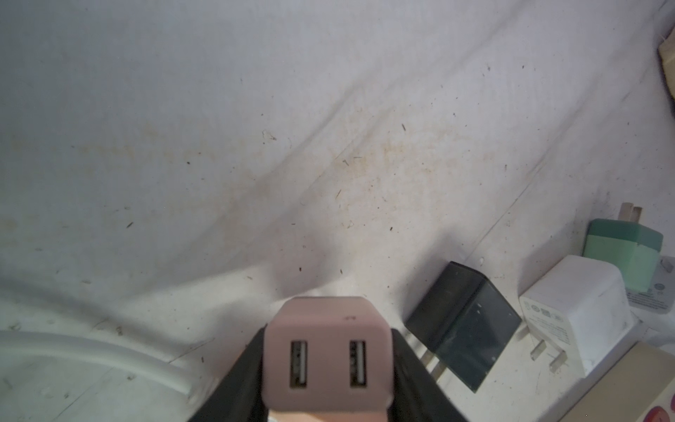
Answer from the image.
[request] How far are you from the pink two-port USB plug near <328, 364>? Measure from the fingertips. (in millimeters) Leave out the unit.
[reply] 28
